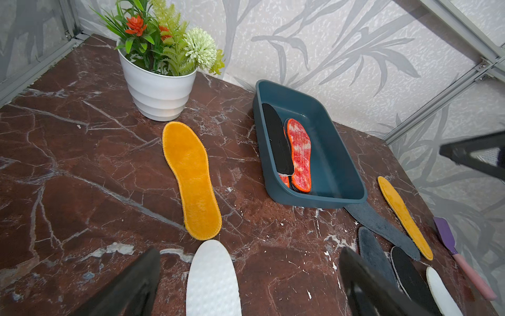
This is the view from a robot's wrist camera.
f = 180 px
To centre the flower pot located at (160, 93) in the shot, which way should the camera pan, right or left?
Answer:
left
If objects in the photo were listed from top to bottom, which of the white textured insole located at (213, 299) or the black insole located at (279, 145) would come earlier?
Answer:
the black insole
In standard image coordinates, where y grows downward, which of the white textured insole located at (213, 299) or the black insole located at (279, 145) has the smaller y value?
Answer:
the black insole
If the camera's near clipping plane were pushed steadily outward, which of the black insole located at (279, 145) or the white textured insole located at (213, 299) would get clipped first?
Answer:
the white textured insole
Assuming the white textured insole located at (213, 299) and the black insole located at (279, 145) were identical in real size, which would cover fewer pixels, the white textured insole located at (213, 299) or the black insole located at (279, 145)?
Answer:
the black insole
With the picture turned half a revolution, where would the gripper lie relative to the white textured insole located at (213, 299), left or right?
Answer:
left
